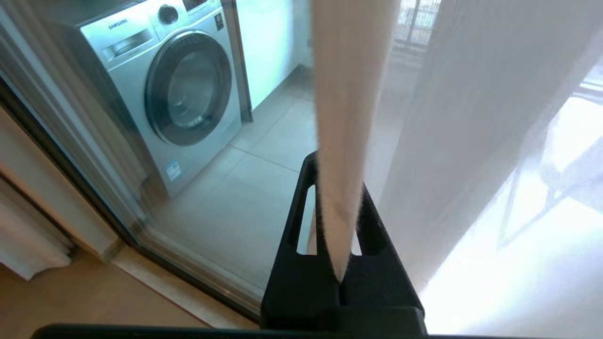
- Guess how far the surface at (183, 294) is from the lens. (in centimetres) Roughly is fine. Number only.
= 116
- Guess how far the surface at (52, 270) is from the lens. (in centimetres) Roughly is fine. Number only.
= 126
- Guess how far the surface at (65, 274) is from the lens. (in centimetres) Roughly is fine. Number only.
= 126
